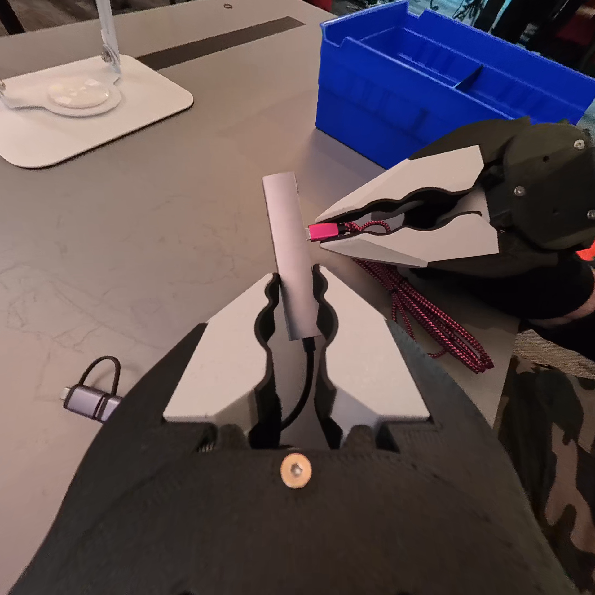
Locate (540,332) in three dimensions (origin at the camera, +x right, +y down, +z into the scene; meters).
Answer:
(0.227, 0.033, 0.233)

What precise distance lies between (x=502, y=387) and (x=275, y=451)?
0.810 feet

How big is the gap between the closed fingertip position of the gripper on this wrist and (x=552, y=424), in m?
0.324

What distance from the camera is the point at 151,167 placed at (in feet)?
0.911

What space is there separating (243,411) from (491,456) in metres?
0.059

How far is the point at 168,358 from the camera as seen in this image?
79 millimetres

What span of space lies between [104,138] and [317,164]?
247mm

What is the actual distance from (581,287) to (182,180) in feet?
1.212

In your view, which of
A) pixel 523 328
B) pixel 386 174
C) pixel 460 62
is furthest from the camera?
pixel 460 62

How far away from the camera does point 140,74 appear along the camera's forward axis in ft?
1.159

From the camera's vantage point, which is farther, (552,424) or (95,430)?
(552,424)

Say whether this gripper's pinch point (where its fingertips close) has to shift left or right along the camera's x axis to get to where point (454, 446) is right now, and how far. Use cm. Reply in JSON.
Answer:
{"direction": "right", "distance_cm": 3.6}

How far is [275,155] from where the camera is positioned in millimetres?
318

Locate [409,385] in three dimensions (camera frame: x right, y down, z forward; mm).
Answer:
(32, 25, 71)

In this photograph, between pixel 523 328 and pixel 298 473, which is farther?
pixel 523 328

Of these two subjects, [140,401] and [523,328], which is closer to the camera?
[140,401]

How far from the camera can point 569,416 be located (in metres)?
0.266

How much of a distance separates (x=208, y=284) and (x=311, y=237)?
0.370 feet

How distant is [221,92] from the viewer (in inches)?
14.47

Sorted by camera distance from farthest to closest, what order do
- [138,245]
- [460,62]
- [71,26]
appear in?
[71,26], [460,62], [138,245]

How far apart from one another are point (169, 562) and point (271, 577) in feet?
0.052

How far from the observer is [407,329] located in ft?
0.740

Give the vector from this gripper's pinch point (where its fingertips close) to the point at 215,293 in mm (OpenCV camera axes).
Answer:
(-72, 12, 67)

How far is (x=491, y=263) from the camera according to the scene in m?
0.146

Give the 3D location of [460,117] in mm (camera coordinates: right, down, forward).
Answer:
(160, -176, 244)

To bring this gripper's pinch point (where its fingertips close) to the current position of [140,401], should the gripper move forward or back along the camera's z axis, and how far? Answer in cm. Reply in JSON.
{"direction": "back", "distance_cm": 8.5}

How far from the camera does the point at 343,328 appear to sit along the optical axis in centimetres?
9.0
